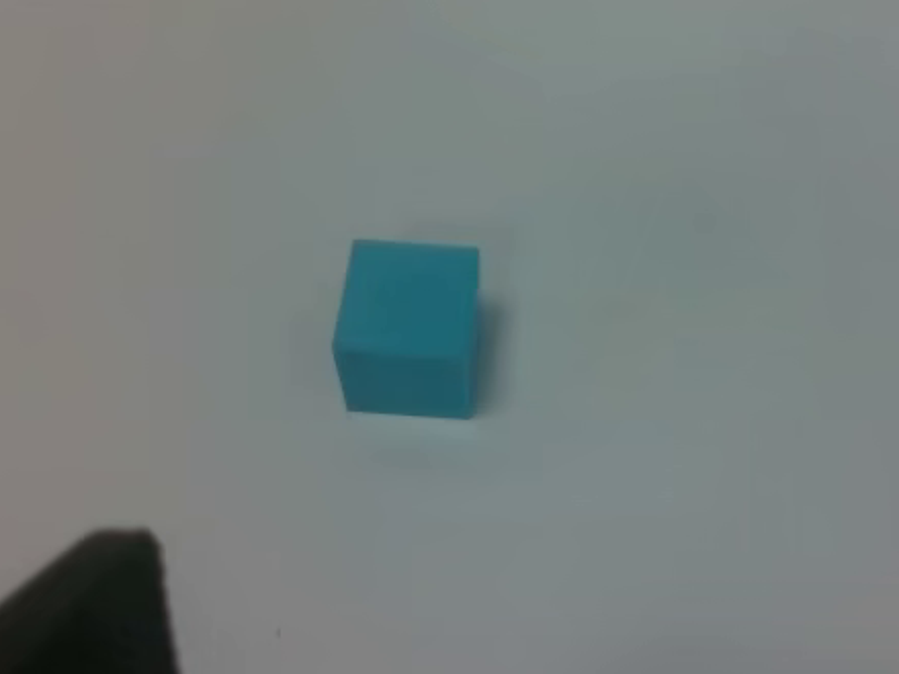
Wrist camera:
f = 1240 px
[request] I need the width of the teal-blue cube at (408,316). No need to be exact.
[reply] 4 centimetres.
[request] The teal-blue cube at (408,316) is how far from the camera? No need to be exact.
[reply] 38 centimetres.
